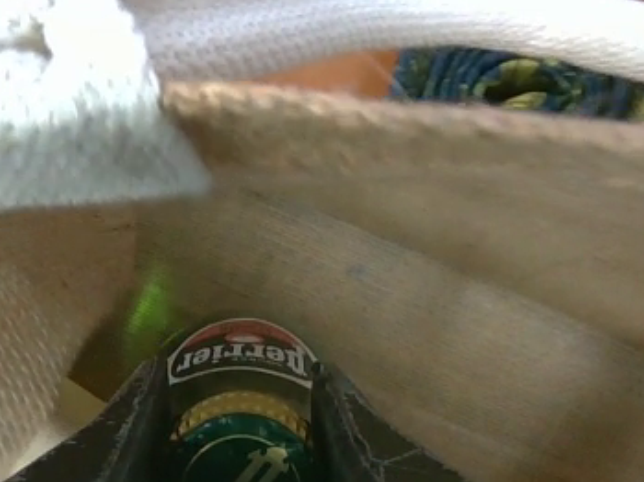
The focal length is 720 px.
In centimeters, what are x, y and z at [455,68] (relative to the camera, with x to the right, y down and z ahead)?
(4.8, -6.3, 27.6)

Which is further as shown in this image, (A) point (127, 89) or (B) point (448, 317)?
(B) point (448, 317)

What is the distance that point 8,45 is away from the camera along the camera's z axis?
6.1 centimetres

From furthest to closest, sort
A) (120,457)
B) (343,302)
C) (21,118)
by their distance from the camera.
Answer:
(343,302) > (120,457) > (21,118)

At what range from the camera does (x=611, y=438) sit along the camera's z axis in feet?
0.989

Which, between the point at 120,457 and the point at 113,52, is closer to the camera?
the point at 113,52

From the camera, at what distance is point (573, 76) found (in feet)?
0.923

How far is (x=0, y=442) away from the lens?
0.135 metres

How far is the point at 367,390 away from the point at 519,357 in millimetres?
64

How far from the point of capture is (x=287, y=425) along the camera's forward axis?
0.372ft

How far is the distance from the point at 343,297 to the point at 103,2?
0.248 metres

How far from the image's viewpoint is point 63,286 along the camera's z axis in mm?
161

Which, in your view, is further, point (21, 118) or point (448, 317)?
point (448, 317)

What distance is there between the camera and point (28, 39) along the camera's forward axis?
6.1 centimetres

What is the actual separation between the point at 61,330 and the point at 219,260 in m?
0.151

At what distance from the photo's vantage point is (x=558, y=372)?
30.3 centimetres

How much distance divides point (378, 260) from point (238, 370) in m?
0.180

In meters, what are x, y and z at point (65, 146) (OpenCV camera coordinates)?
(-0.023, -0.008, 0.063)

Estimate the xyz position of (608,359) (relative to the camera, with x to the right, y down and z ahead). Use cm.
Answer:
(11.6, 4.9, 30.2)

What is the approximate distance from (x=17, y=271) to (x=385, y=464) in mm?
93

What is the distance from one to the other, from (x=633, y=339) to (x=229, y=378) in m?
0.214

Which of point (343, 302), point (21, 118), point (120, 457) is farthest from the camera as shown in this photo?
point (343, 302)

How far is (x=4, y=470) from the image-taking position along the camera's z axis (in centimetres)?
13.8
